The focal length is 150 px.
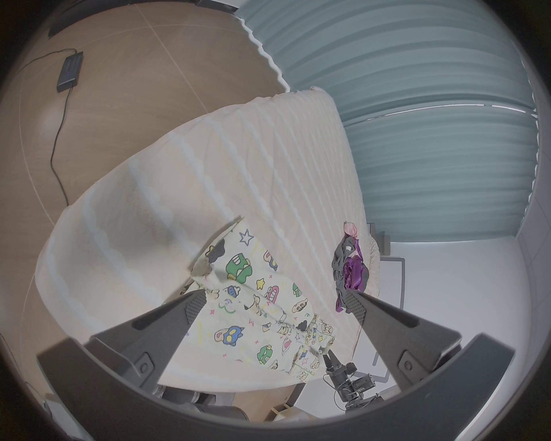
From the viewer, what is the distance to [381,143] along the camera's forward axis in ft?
3.65

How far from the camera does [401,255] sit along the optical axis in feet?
5.35

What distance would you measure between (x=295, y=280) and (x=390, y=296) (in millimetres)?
1804

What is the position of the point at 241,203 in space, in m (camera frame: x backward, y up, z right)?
(-0.250, 0.029, -0.057)

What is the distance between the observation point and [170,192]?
16.3 cm

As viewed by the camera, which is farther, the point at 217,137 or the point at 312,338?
the point at 312,338

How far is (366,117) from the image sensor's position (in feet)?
3.35

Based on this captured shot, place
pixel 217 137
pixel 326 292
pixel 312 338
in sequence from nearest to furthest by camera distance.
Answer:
pixel 217 137 < pixel 312 338 < pixel 326 292

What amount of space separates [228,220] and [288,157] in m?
0.24

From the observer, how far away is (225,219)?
22.5cm

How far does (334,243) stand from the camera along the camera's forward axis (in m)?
0.59

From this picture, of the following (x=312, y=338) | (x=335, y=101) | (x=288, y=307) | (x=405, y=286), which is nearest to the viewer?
(x=288, y=307)

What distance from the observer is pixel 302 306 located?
36.9 cm

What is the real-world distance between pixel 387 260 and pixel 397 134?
1.57 metres

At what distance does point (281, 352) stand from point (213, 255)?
0.30 m

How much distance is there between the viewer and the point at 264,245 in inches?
11.12

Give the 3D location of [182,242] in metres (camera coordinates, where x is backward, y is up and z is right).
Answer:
(-0.171, -0.028, -0.118)

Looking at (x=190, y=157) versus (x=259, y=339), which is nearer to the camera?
(x=190, y=157)

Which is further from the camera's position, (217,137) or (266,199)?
(266,199)

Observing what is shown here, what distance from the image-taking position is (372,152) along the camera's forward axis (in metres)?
1.22

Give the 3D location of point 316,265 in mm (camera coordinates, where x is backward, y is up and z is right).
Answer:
(-459, -145, 135)

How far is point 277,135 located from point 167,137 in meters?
0.25

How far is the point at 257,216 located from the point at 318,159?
37.9 centimetres
